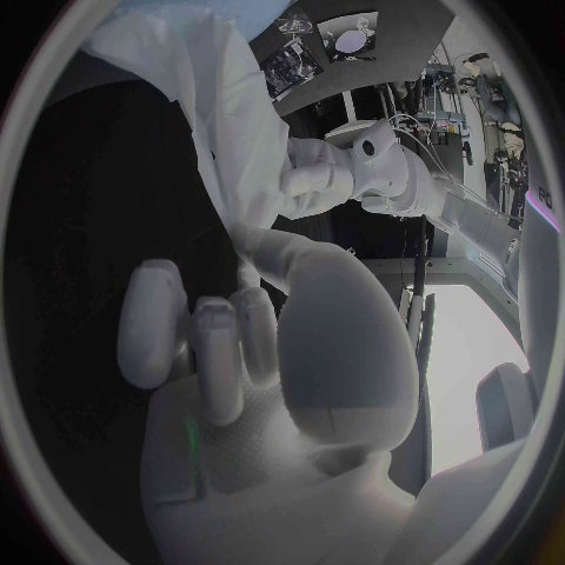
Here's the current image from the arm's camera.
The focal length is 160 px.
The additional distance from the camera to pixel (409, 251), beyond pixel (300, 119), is 74 cm.
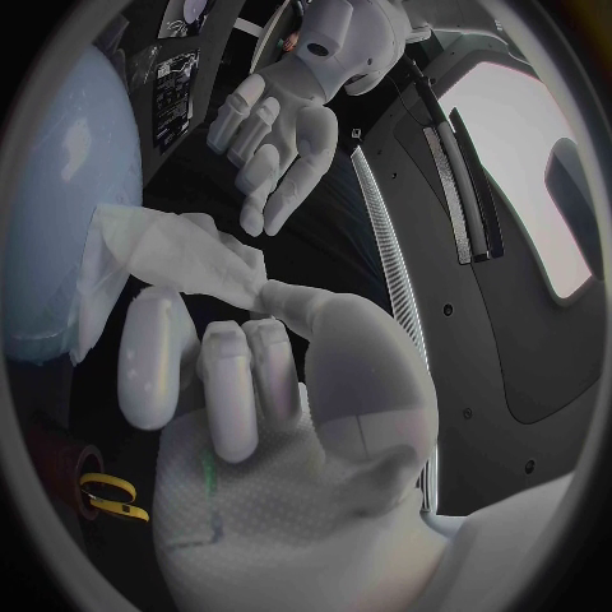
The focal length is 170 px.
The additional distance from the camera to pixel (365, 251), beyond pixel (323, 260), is 38 cm.
